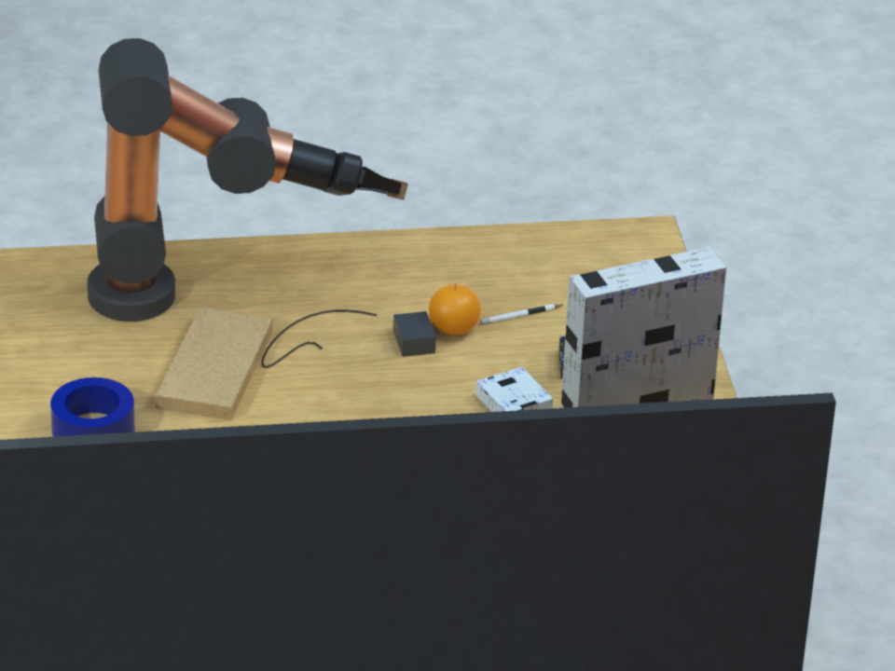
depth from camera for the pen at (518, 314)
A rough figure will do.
4.8 meters
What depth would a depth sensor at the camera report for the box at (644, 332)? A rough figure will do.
4.5 meters
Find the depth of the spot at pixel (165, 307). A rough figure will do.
4.8 meters
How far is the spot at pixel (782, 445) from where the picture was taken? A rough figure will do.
4.2 meters
